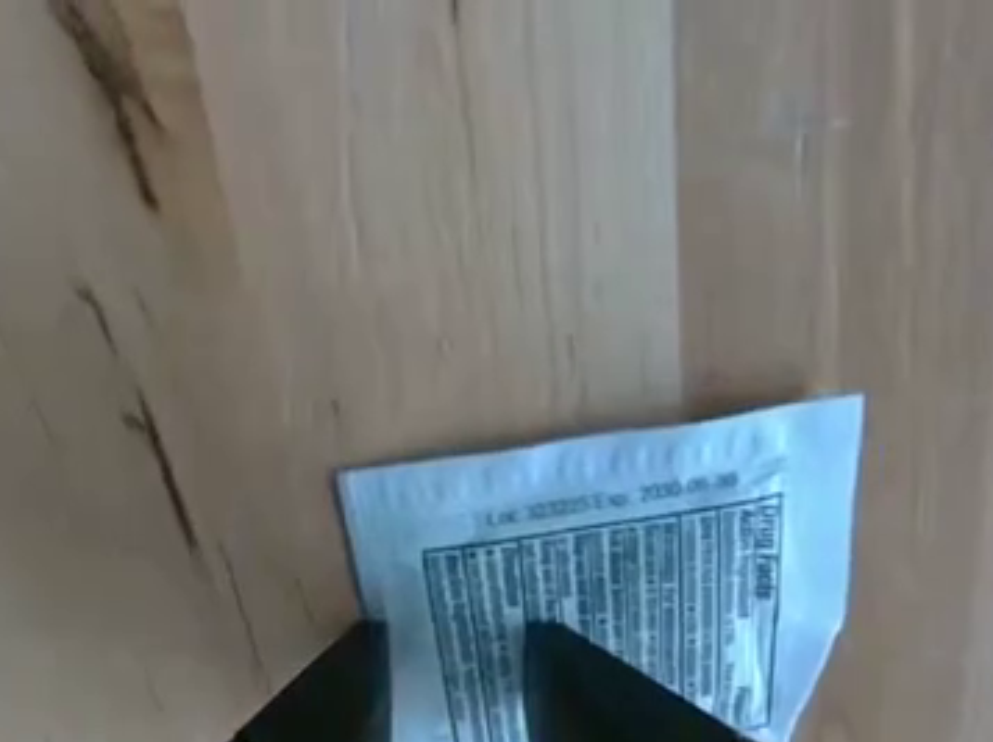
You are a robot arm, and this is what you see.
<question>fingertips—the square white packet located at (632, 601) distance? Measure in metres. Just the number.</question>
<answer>0.020</answer>
